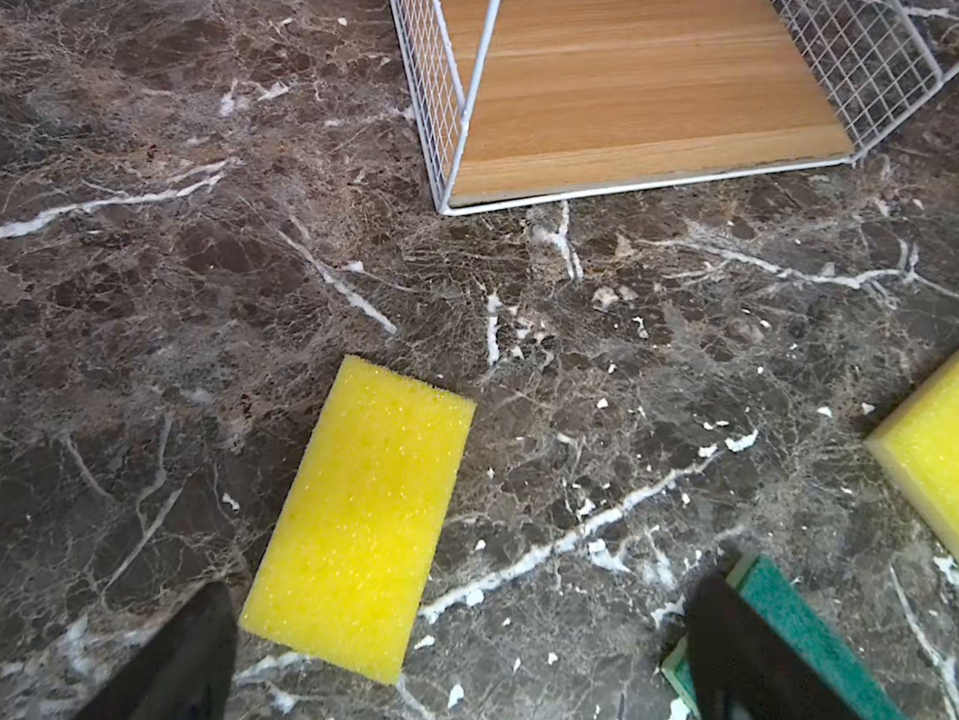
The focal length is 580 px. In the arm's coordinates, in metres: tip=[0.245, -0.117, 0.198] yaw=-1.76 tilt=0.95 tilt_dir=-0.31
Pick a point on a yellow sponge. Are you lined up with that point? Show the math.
Yellow sponge: at (333, 599)
Going straight down, the gripper lands at: (384, 605)
Gap right in the image ≈ -0.022 m
Gap up in the image ≈ 0.003 m
Image right, in the arm's axes = (cos(yaw), sin(yaw)) = (cos(-1.76), sin(-1.76)) = (-0.188, -0.982)
Image up, in the arm's axes = (-sin(yaw), cos(yaw)) = (0.982, -0.188)
Move = gap right · image right + gap up · image up = -0.022 · (-0.188, -0.982) + 0.003 · (0.982, -0.188) = (0.007, 0.021) m
Target = tip + move = (0.245, -0.117) + (0.007, 0.021) = (0.252, -0.096) m
Length of the move = √(0.007² + 0.021²) = 0.022 m
Lined up (within 0.02 m)? 0.022 ≥ 0.02, so no
